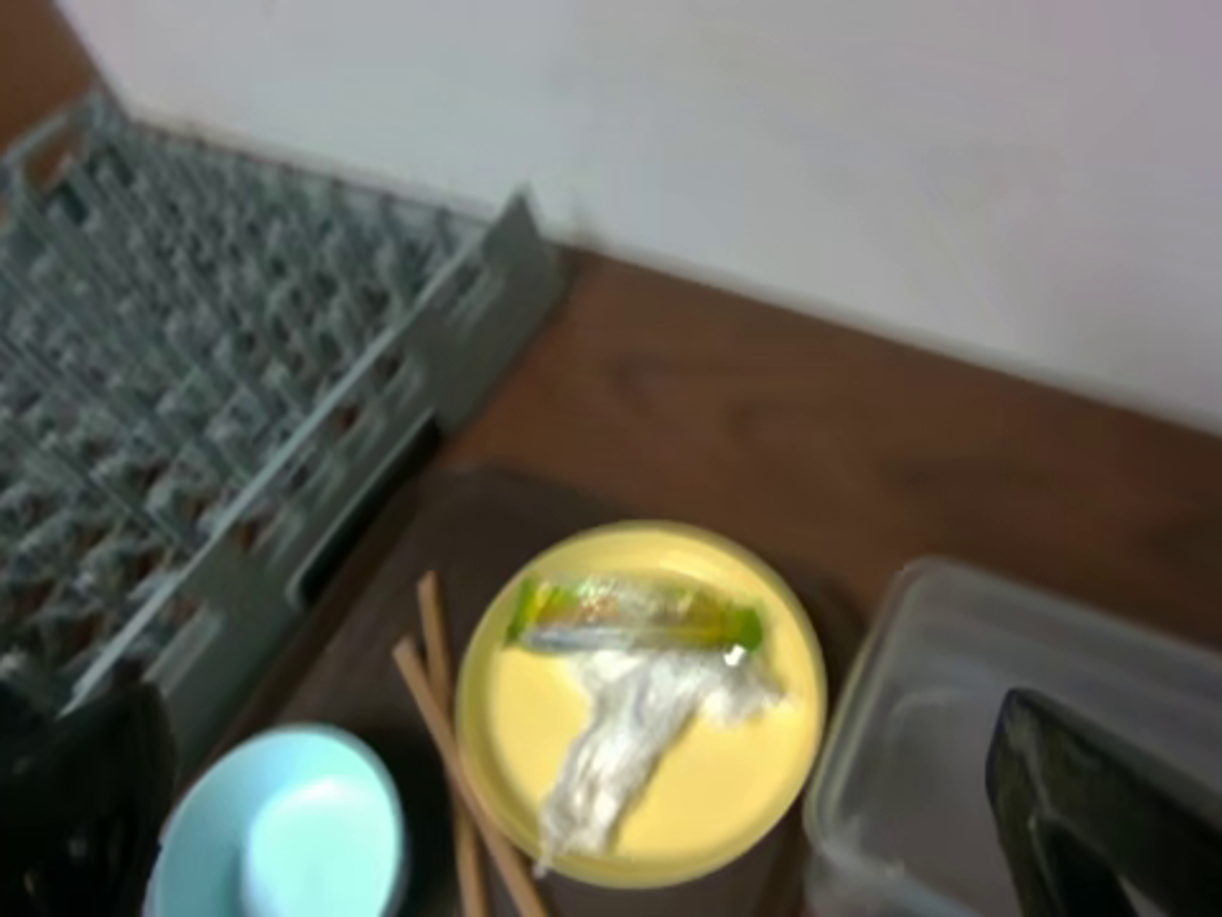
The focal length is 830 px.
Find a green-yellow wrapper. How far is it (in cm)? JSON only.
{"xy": [586, 612], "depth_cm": 45.9}
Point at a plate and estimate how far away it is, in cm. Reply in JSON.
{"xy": [726, 780], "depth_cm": 40.5}
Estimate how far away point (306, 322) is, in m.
0.637
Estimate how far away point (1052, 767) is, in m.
0.079
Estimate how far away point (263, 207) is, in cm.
71.7
